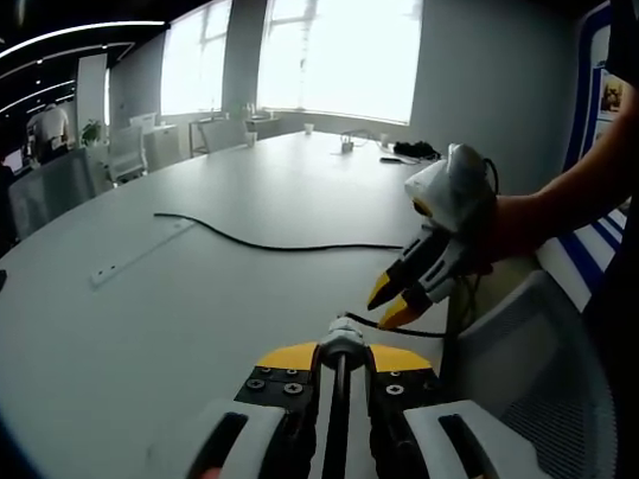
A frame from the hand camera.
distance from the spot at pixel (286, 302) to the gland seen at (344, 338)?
27.4 cm.
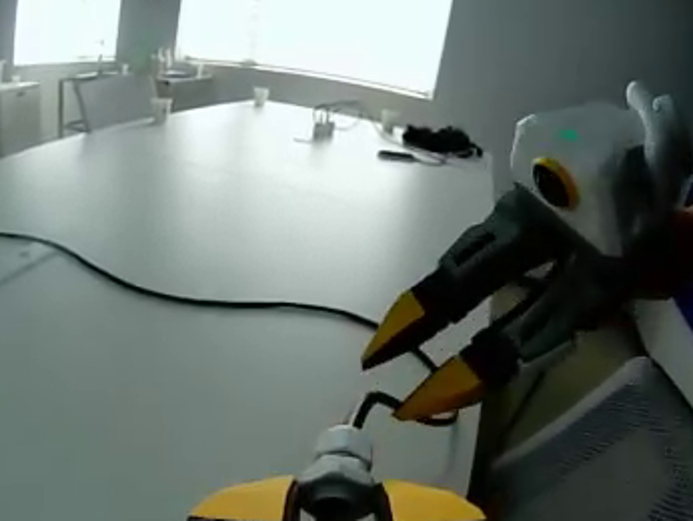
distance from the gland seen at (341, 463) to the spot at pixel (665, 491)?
21.9 cm.
